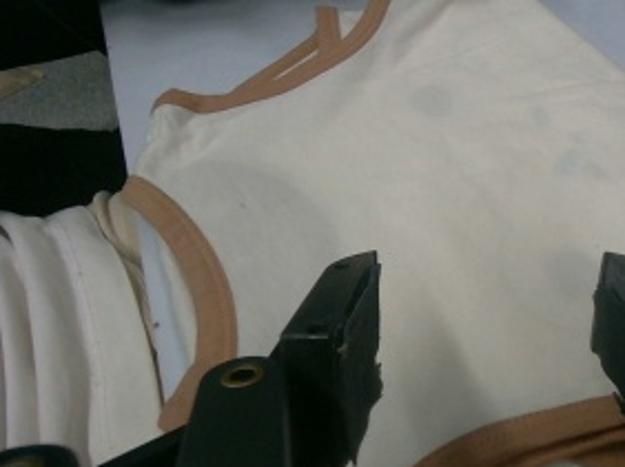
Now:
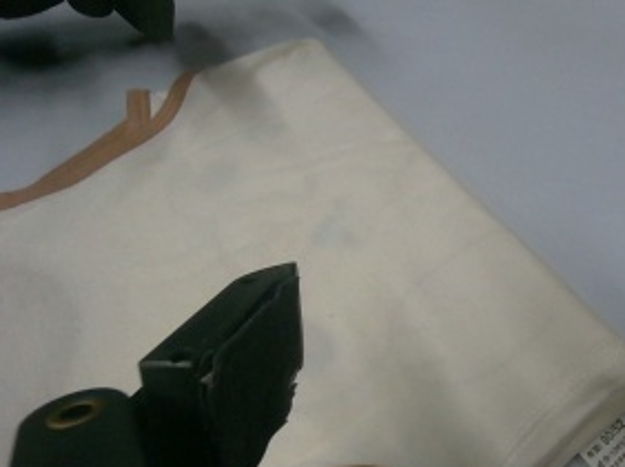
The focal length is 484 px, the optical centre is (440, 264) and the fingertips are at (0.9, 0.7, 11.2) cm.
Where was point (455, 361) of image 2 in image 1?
out of view
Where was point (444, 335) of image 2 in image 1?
out of view
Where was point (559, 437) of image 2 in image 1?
out of view
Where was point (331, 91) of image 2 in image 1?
[537, 27]
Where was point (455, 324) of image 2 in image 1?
out of view
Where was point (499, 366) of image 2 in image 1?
out of view
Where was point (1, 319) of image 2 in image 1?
[251, 217]
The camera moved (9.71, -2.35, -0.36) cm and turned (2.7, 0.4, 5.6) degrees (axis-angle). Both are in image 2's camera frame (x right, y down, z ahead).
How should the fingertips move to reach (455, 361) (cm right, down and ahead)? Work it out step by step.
Match in image 1: out of view, so can't triangulate
Estimated depth ~ 16.3 cm
Right of the camera = (x - centre x) * depth / focal length = (455 - 440) * 16.3 / 484 = 0.5 cm
Down from the camera = (y - centre y) * depth / focal length = (361 - 264) * 16.3 / 484 = 3.3 cm
From the fingertips = (right, down, depth) - fingertips = (0.5, 3.3, 16.3) - (0.9, 0.7, 11.2) = (-0.4, 2.6, 5.1) cm
Between the fingers? no
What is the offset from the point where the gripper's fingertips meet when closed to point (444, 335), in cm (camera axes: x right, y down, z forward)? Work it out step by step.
Match in image 1: out of view, so can't triangulate
Estimated depth ~ 16.9 cm
Right of the camera = (x - centre x) * depth / focal length = (444 - 440) * 16.9 / 484 = 0.1 cm
Down from the camera = (y - centre y) * depth / focal length = (335 - 264) * 16.9 / 484 = 2.5 cm
From the fingertips = (right, down, depth) - fingertips = (0.1, 2.5, 16.9) - (0.9, 0.7, 11.2) = (-0.8, 1.8, 5.7) cm
Between the fingers? no
